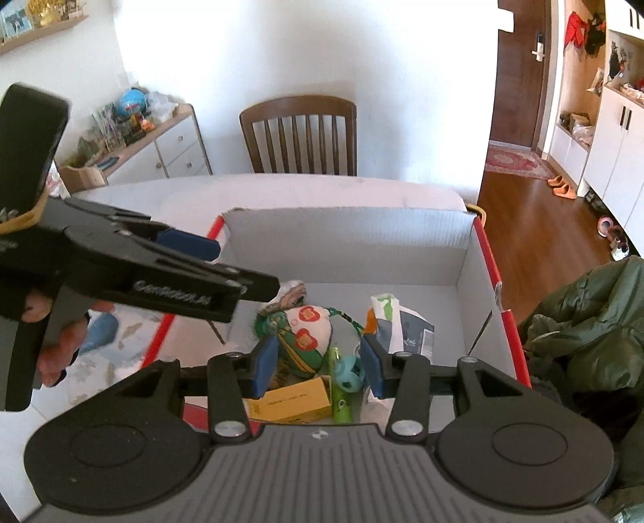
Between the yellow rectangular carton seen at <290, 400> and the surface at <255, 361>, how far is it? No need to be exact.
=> 167 millimetres.
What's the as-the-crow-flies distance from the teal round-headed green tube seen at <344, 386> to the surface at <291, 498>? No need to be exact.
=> 223 millimetres.
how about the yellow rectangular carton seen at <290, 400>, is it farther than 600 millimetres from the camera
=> No.
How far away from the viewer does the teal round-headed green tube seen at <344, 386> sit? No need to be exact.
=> 249 millimetres.
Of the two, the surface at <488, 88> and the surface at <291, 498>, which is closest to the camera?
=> The surface at <291, 498>.
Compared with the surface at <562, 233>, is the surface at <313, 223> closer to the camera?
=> Yes.
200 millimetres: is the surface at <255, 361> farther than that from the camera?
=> No.
